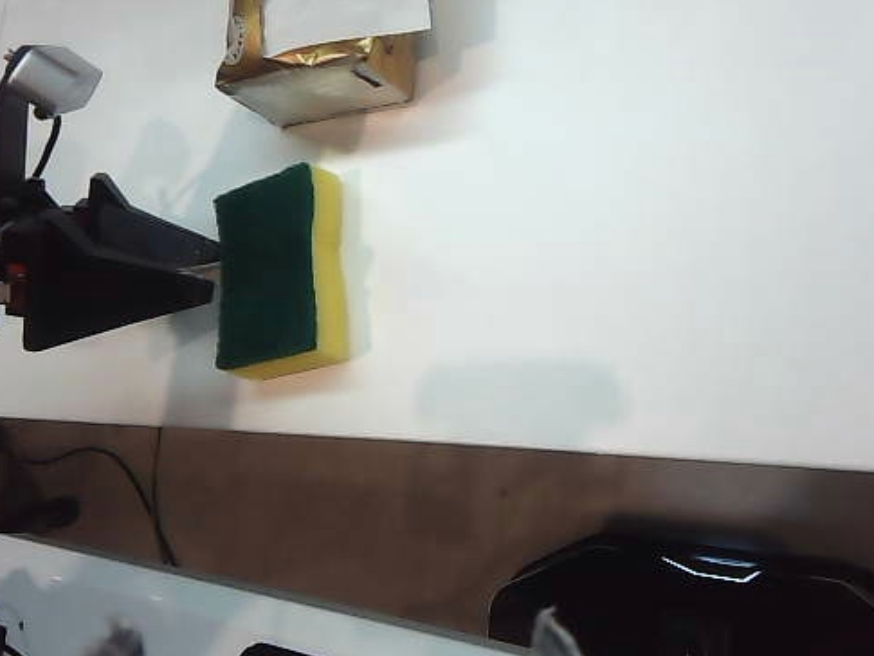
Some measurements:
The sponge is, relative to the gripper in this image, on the left.
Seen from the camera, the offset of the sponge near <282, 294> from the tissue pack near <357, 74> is 40 mm left, 109 mm down and 17 mm forward.
